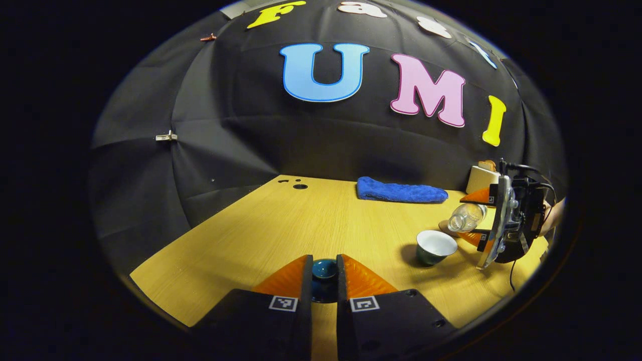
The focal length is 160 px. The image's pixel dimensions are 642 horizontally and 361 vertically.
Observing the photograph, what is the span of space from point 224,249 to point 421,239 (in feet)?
1.126

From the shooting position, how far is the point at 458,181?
0.574 metres

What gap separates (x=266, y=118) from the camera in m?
0.573

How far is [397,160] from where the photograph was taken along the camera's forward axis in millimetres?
593

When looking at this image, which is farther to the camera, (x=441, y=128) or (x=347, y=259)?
(x=441, y=128)

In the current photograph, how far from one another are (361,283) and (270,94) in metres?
0.681

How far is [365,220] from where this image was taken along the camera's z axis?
37.8 cm

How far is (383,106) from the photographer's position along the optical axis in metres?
0.499

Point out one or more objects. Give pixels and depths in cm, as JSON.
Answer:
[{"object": "cup", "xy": [435, 246], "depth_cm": 21.1}, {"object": "lid", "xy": [324, 269], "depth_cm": 11.7}, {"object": "bench", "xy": [281, 225], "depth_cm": 33.2}, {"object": "round brown coaster", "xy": [445, 226], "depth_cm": 31.3}, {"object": "soft blue towel", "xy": [401, 191], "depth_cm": 55.4}]

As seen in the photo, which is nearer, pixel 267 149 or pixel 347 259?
pixel 347 259

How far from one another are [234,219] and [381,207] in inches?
16.19

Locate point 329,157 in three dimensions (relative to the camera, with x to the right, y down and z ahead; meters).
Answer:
(0.036, -0.117, 0.638)

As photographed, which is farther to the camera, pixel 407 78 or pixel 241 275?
pixel 407 78

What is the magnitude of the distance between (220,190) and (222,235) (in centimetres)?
46.9

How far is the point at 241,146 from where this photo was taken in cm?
63.6

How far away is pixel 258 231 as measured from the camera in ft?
0.969

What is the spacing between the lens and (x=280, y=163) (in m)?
0.683

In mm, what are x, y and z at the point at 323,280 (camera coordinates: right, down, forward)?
(2, 87, 103)
